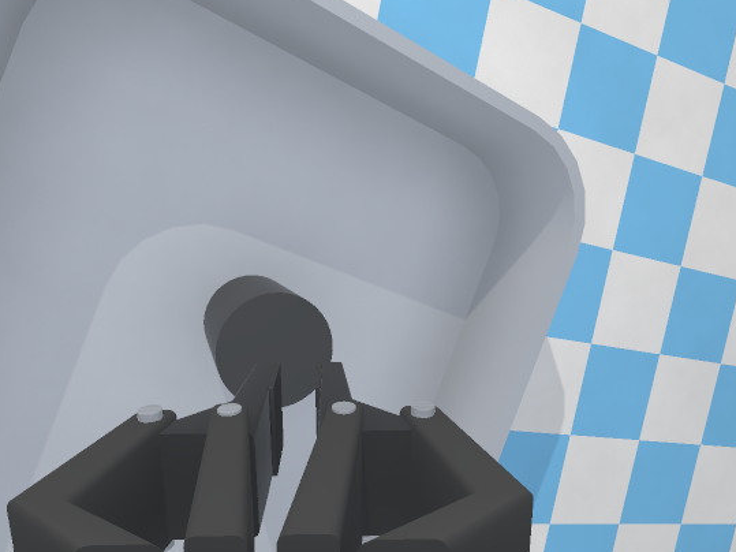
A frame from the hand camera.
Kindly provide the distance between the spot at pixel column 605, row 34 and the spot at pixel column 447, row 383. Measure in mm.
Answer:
Looks like 193 mm.
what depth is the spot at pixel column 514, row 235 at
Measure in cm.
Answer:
I'd estimate 24.7 cm.
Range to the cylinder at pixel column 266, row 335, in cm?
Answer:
Maybe 17.0 cm.
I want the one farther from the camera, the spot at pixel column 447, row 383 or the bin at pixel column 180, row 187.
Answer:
That would be the spot at pixel column 447, row 383.
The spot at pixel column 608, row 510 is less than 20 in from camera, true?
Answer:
yes
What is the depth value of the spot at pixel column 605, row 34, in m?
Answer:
Its depth is about 0.273 m.
